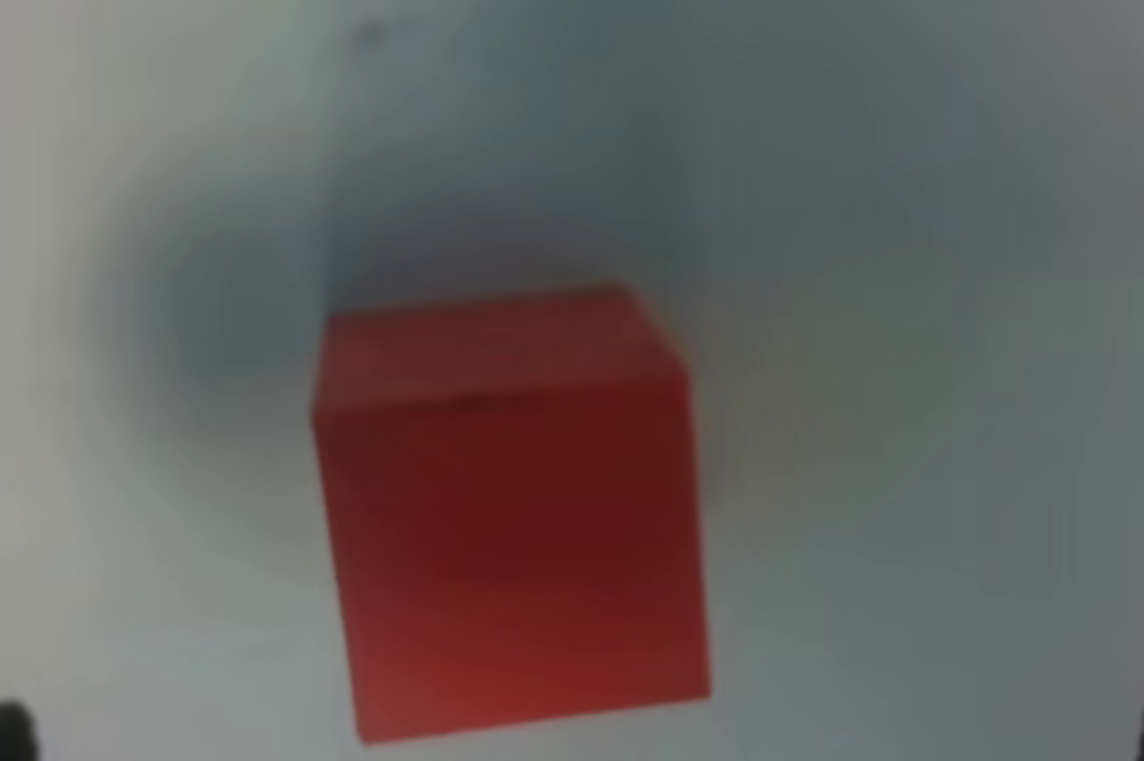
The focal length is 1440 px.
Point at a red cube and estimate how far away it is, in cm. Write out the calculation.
Position in the image: (511, 511)
Edges: (330, 533), (698, 482)
Apparent size = √((698 - 330)² + (533 - 482)²) = 372 px
Real size ≈ 4.0 cm
Distance from the camera = focal length · real size / apparent size = 1440 · 4.0 / 372 = 15.5 cm
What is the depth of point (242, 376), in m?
0.19
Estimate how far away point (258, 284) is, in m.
0.19
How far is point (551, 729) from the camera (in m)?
0.21
